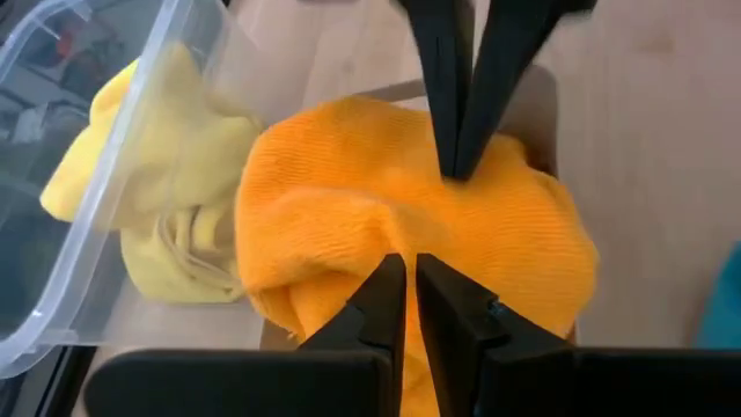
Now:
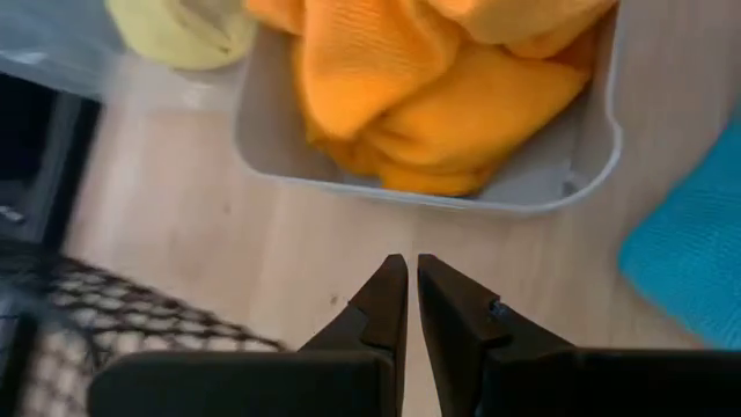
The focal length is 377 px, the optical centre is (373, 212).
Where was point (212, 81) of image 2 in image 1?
[215, 312]
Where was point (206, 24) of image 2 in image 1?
[212, 274]
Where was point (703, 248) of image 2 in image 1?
out of view
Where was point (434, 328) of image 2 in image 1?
on the gripper
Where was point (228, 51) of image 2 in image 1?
[230, 291]
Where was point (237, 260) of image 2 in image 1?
out of view
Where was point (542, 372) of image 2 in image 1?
on the gripper
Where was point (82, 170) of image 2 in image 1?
[77, 403]
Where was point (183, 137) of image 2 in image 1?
hidden
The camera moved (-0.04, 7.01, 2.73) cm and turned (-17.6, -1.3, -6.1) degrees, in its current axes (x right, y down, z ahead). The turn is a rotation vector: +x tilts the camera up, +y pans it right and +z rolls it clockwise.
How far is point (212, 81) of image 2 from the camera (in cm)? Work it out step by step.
In image 1: (215, 312)
Lens distortion: small
Corrected for the turn = (215, 312) rotated by (17.6, 1.3, 6.1) degrees = (226, 178)
Disparity in y = 178 - 81 = 97 px
Pixels from centre = 178 - 212 = -34 px
Depth = (focal length * move down - pixels from centre * move ahead) / disparity = (377 * 7.01 - (-34) * 2.73) / 97 = (2642.77 - (-92.82)) / 97 = 2735.59 / 97 = 28.2 cm
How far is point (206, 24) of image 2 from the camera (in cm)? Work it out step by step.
In image 1: (212, 274)
Lens distortion: small
Corrected for the turn = (212, 274) rotated by (17.6, 1.3, 6.1) degrees = (222, 140)
Disparity in y = 140 - 24 = 116 px
Pixels from centre = 140 - 212 = -72 px
Depth = (focal length * move down - pixels from centre * move ahead) / disparity = (377 * 7.01 - (-72) * 2.73) / 116 = (2642.77 - (-196.56)) / 116 = 2839.33 / 116 = 24.5 cm
